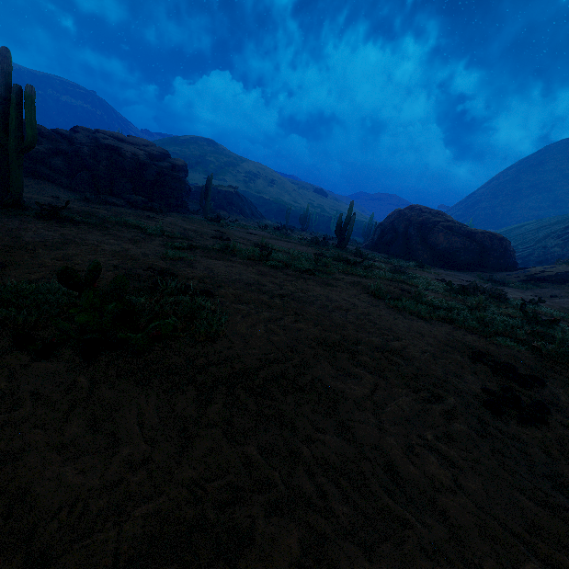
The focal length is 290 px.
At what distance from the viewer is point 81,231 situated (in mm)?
6902

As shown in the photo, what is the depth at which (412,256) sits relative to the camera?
72.8 ft

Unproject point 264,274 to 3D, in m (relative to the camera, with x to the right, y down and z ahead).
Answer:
(-0.45, -0.23, 6.49)

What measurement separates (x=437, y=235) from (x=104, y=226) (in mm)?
22187

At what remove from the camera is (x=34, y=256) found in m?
4.26

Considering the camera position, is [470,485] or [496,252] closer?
[470,485]

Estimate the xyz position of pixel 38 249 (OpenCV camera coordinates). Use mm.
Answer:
(-3867, -551, 4565)

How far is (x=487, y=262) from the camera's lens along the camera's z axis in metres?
21.1

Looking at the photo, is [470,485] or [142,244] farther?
[142,244]

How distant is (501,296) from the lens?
384 inches

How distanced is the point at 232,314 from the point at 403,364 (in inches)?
81.0

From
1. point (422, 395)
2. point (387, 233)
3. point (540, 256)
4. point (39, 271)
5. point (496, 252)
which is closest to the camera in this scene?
point (422, 395)

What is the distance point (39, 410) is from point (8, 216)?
7.73m

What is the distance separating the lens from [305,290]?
5846 millimetres

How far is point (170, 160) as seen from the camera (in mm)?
22674

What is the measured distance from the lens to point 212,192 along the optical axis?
119ft

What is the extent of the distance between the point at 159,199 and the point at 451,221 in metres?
22.6

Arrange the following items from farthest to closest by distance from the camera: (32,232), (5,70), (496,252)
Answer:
(496,252), (5,70), (32,232)

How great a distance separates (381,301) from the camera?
621cm

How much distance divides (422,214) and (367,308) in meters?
22.9

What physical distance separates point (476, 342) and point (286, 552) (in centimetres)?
473

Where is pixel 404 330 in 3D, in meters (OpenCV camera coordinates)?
(1.85, 0.70, 4.55)

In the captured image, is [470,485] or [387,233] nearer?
[470,485]
